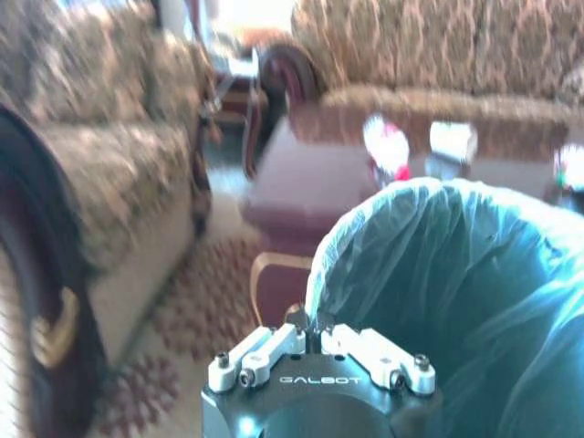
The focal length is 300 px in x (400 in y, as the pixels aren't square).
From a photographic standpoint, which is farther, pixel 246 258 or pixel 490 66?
pixel 490 66

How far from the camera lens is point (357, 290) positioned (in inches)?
9.95

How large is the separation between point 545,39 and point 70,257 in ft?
8.766

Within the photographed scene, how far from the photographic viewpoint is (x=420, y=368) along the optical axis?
11.9 cm

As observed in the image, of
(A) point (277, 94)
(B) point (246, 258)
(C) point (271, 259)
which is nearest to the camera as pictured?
(C) point (271, 259)

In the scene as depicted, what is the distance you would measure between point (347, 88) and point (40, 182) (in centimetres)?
161.7

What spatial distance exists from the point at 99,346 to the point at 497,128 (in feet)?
4.611

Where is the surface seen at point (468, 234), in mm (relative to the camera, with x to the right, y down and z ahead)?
(156, 10, 263)

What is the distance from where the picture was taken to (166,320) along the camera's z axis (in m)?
1.083

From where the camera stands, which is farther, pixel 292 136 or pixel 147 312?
pixel 147 312

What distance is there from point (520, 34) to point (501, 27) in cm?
12.4

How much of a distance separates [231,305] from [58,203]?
2.106ft

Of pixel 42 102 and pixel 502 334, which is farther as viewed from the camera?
pixel 42 102

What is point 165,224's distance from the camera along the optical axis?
1.070m

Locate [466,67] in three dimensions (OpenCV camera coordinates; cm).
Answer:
(120.0, -79.5, 204.5)

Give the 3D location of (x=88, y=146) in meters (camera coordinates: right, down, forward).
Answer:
(-0.629, -0.169, 0.898)

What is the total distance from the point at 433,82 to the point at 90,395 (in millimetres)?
2278

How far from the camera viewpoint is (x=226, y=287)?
1.219m

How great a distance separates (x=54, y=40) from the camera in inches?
43.99

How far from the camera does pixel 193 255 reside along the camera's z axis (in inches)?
53.95

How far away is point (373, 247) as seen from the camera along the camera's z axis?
25.6 cm

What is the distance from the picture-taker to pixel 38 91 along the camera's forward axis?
3.598 feet

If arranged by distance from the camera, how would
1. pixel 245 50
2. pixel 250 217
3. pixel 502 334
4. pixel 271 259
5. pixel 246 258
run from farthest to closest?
pixel 245 50
pixel 246 258
pixel 271 259
pixel 250 217
pixel 502 334
